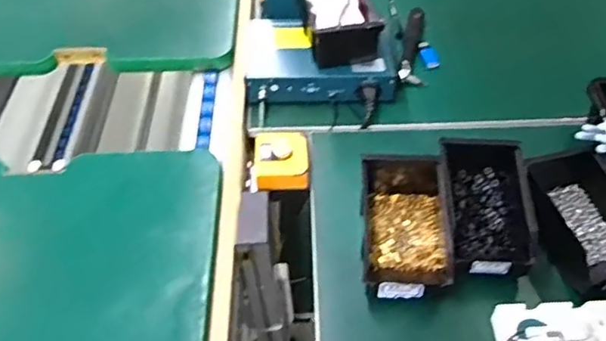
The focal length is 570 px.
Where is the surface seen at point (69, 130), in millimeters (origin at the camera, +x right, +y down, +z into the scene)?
(-545, -93, 1371)

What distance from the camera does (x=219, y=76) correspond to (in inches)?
36.80

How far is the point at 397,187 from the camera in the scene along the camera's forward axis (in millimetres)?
787

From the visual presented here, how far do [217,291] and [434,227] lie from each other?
0.289 m

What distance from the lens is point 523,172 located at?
0.697 meters

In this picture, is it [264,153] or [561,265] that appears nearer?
[561,265]

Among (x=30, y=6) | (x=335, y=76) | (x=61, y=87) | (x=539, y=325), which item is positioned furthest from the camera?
(x=61, y=87)

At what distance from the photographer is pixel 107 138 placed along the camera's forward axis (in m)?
1.680

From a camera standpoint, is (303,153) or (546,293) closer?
(546,293)

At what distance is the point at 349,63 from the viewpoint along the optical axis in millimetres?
884

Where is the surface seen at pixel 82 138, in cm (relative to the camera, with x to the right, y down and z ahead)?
(-51.5, -7.4, 137.4)

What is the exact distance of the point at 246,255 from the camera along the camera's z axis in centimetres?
71.5

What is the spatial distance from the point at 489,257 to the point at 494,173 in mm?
122

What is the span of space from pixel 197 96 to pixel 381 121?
0.295m

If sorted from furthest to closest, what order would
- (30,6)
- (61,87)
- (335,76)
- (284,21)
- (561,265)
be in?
(61,87) → (30,6) → (284,21) → (335,76) → (561,265)

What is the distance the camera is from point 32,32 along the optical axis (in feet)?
3.624

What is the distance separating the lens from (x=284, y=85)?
0.879m

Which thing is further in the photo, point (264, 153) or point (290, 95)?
point (290, 95)

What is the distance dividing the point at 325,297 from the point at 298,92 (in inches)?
13.32

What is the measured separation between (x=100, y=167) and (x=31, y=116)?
74.3cm

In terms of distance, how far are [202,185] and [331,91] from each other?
0.255 meters

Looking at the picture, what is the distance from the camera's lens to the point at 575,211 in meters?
0.752

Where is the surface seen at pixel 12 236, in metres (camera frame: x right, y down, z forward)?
(-0.373, 0.085, 0.757)
